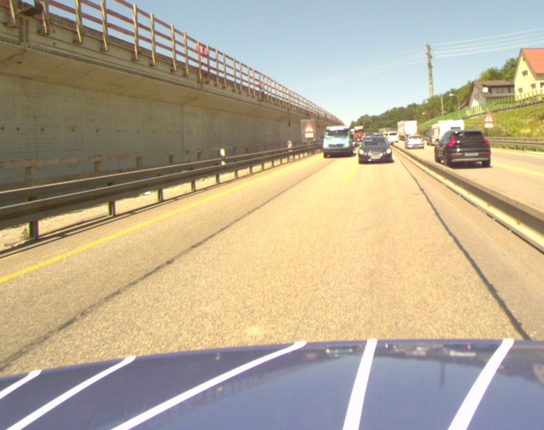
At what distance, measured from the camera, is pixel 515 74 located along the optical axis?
60.7 metres

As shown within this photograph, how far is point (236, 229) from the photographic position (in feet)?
26.7

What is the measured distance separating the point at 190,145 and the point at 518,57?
63.3 metres

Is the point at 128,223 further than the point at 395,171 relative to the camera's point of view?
No

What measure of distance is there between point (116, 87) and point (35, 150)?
3524mm

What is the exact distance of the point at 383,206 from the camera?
29.6 ft

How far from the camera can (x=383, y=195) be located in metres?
10.4

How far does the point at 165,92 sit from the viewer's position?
703 inches

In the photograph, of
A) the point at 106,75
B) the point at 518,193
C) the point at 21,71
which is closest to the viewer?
the point at 518,193

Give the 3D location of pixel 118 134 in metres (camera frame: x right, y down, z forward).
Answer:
(-5.31, -3.05, 16.21)

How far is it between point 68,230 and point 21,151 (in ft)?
13.9

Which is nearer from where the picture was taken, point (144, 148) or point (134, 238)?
point (134, 238)

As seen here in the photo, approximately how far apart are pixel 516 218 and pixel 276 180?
11710 millimetres

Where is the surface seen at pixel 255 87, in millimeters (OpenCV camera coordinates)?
(-1024, -8734, 27646)

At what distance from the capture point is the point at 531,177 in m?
11.6

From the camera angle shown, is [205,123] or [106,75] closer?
[106,75]

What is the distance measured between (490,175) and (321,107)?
49.4 m

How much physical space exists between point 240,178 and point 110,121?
5265mm

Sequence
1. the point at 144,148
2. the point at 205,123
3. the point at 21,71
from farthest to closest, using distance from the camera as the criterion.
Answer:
1. the point at 205,123
2. the point at 144,148
3. the point at 21,71

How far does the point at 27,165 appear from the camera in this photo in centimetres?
1070

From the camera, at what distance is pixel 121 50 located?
46.9ft

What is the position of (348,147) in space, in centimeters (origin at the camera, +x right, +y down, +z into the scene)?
(539, -461, 2751)

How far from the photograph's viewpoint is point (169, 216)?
396 inches
